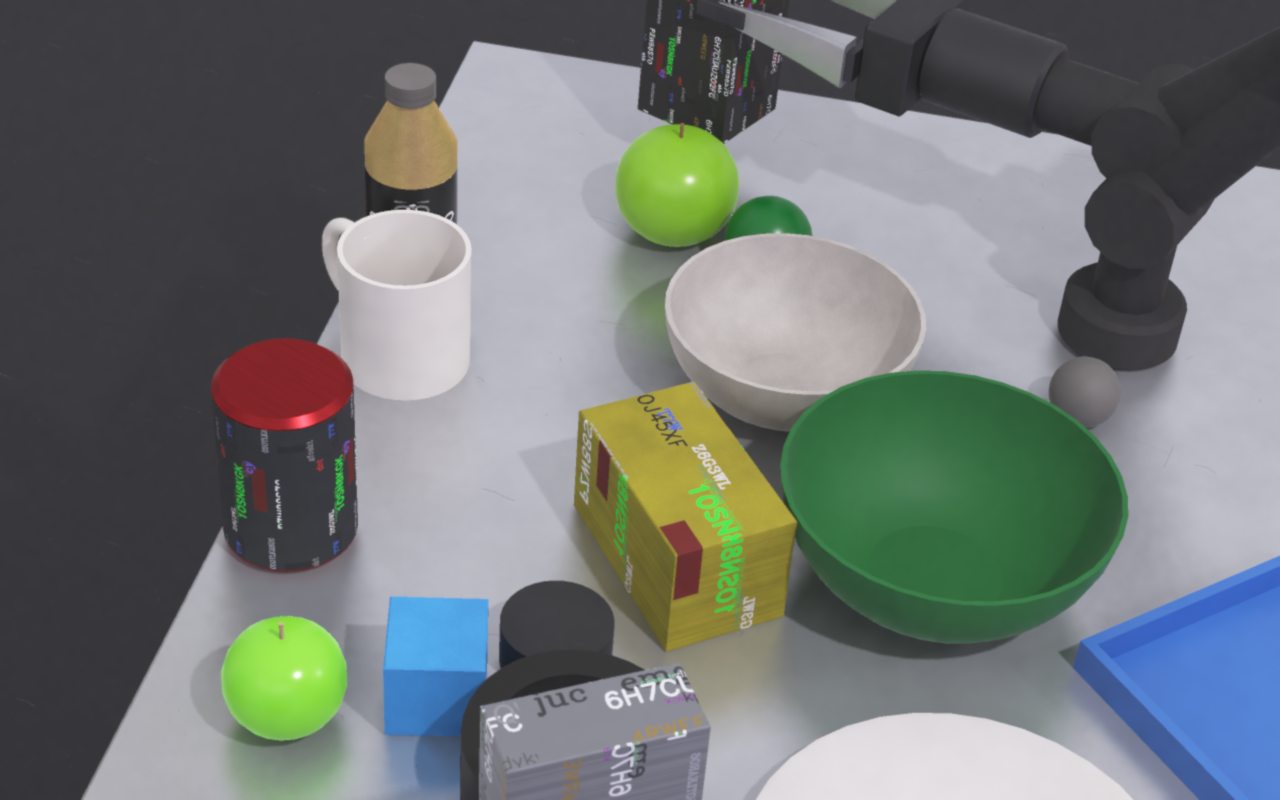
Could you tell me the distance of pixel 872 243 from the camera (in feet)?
4.782

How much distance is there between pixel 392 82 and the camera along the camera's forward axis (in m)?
1.290

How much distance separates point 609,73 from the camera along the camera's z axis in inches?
63.04

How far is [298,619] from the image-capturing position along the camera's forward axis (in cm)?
109.1

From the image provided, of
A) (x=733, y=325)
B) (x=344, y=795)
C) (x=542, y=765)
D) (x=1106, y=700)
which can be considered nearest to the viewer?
(x=542, y=765)

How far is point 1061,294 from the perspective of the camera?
142.7cm

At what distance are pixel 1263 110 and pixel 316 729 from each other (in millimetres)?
623

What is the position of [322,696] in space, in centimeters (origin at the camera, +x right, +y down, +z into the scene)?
(-15.6, 14.6, 107.2)

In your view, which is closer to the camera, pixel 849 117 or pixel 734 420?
pixel 734 420

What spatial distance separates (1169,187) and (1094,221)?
0.052 m

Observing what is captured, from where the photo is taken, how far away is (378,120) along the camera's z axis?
1.312 m

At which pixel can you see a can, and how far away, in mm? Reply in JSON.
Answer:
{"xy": [286, 454], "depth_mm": 1130}

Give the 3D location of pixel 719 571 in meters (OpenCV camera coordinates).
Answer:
(0.041, 0.089, 1.138)

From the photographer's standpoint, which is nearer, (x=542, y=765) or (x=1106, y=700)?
(x=542, y=765)

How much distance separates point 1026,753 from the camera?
3.611 feet

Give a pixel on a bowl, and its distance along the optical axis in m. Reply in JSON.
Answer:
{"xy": [788, 323], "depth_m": 1.365}

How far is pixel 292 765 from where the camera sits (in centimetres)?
108.7

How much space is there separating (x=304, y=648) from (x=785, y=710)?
0.251 m

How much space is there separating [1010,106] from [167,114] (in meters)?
1.712
